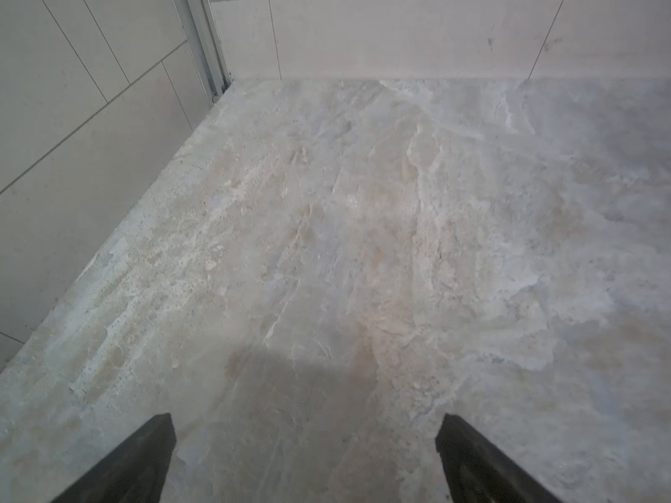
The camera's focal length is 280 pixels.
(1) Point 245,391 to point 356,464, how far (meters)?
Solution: approximately 0.066 meters
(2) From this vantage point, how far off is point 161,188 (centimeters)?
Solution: approximately 26.7 centimeters
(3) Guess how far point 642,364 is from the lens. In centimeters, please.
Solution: approximately 15.5 centimeters
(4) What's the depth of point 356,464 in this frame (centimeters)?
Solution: approximately 13.4 centimeters
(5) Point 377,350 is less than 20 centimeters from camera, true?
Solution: yes
